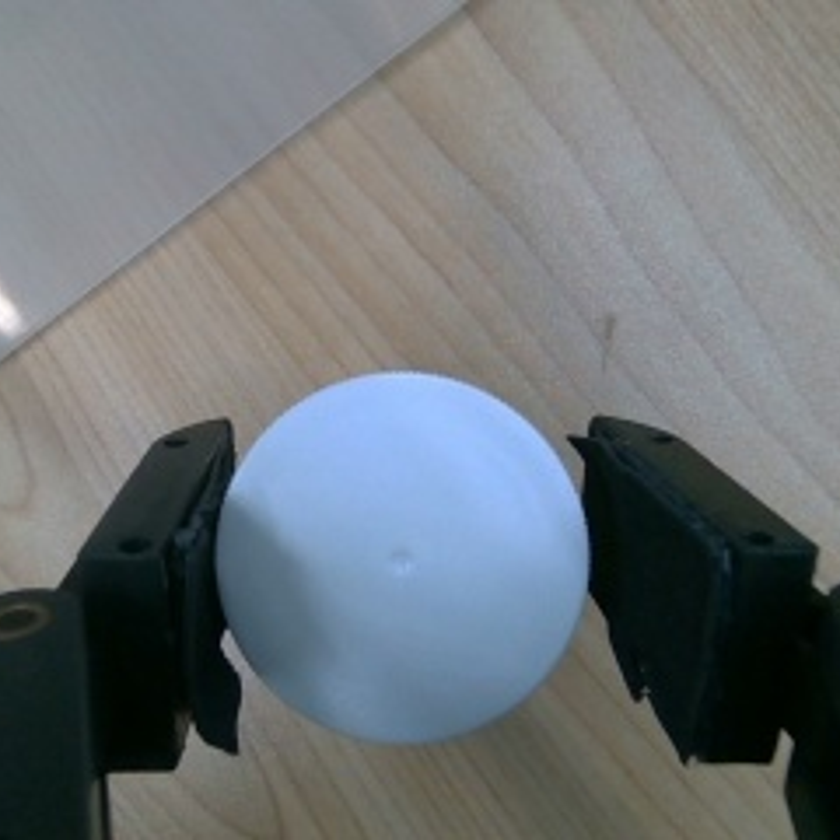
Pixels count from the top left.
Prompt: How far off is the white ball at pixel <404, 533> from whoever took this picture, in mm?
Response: It's 70mm away.

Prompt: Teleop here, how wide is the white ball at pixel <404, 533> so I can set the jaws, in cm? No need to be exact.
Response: I'd put it at 3cm.

